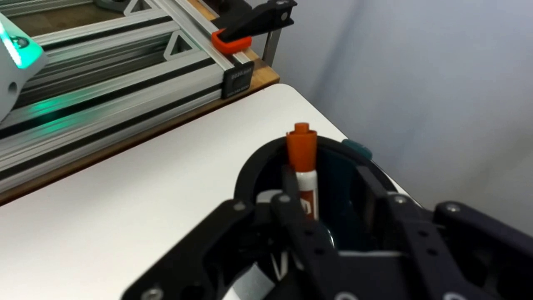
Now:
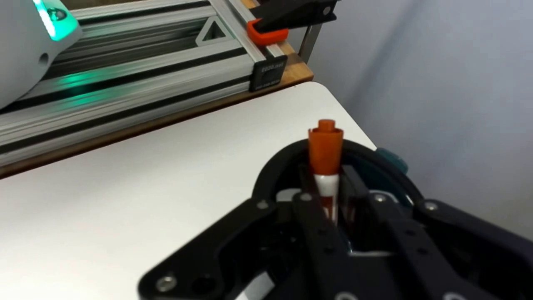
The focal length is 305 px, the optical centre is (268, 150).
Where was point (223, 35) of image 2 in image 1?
[189, 47]
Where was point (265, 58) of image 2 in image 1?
[233, 66]
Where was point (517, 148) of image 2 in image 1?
[470, 124]
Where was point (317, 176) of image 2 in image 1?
[298, 174]
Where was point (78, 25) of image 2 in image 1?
[42, 51]
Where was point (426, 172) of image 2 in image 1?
[393, 157]
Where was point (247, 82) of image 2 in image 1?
[219, 90]
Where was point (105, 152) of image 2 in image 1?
[87, 174]
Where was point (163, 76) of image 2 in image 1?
[136, 93]
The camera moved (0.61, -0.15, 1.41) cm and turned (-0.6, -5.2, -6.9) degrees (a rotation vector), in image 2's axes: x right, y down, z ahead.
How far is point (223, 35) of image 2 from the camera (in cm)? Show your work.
Same point in image 1: (189, 47)
Lens distortion: small
With the camera's turn undone = (189, 47) rotated by (0.6, 5.2, 6.9) degrees = (230, 38)
Disparity in x = 230 - 223 = 7 px, too small to triangulate
Depth ≈ 29.7 cm
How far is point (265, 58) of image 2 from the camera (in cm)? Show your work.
Same point in image 1: (233, 66)
Lens distortion: small
With the camera's turn undone = (233, 66) rotated by (0.6, 5.2, 6.9) degrees = (271, 61)
Disparity in x = 271 - 265 = 6 px, too small to triangulate
Depth ≈ 28.7 cm
